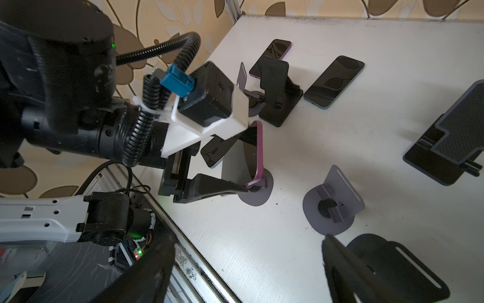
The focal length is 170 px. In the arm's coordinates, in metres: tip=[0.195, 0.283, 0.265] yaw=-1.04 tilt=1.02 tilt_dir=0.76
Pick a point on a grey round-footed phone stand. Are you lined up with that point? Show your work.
Grey round-footed phone stand: pixel (259, 193)
Going straight down, the gripper lands at: (296, 249)
Gap right in the picture: about -0.063 m
Gap up in the picture: about 0.100 m
Picture right, in the arm's axes = (cos(yaw), sin(yaw)) = (cos(-1.04), sin(-1.04)) = (0.506, -0.862)
Picture up, in the arm's axes = (-sin(yaw), cos(yaw)) = (0.862, 0.506)
Move = gap right * picture right + gap up * picture up = -0.063 * (0.506, -0.862) + 0.100 * (0.862, 0.506) = (0.054, 0.105) m
Goal = tip + move = (0.195, 0.283) + (0.054, 0.105) = (0.249, 0.388) m
Distance to move = sqrt(0.054^2 + 0.105^2) = 0.118 m
Lined up (within 0.02 m)? 0.118 >= 0.02, so no
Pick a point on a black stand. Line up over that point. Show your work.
Black stand: pixel (357, 262)
Going straight down, the gripper lands at: (296, 249)
Gap right in the picture: about 0.052 m
Gap up in the picture: about -0.006 m
Picture right, in the arm's axes = (cos(yaw), sin(yaw)) = (cos(-1.04), sin(-1.04)) = (0.506, -0.862)
Picture up, in the arm's axes = (-sin(yaw), cos(yaw)) = (0.862, 0.506)
Move = gap right * picture right + gap up * picture up = 0.052 * (0.506, -0.862) + (-0.006) * (0.862, 0.506) = (0.021, -0.048) m
Goal = tip + move = (0.195, 0.283) + (0.021, -0.048) = (0.216, 0.235) m
Distance to move = sqrt(0.021^2 + (-0.048)^2) = 0.052 m
Already lined up (within 0.02 m)? 0.052 >= 0.02, so no
